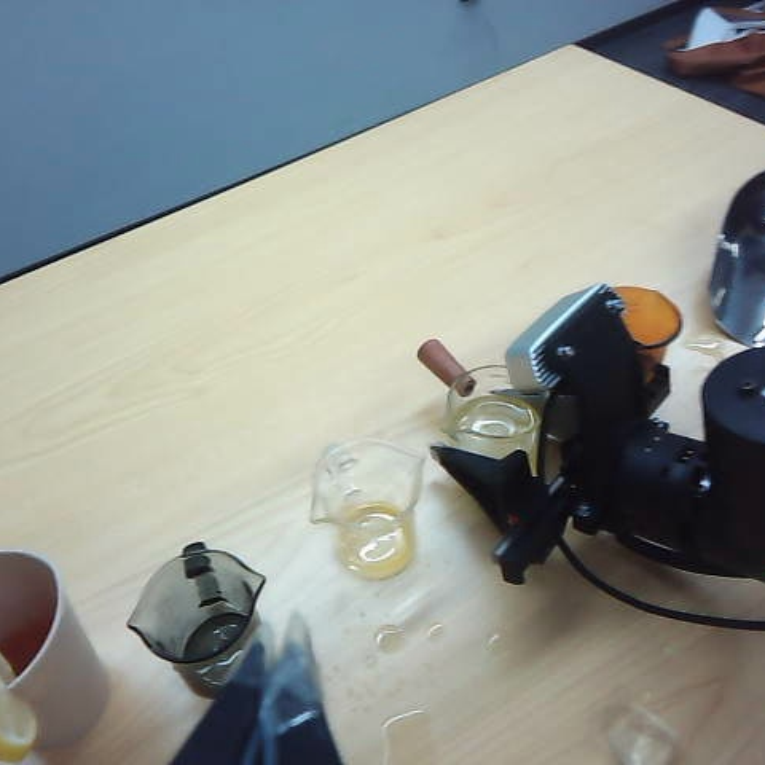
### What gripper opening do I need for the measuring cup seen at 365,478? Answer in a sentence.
From the image, the width of the measuring cup seen at 365,478 is estimated at 0.063 m.

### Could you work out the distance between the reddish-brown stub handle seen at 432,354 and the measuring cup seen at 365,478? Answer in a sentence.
The distance separating the reddish-brown stub handle seen at 432,354 and the measuring cup seen at 365,478 is roughly 0.094 m.

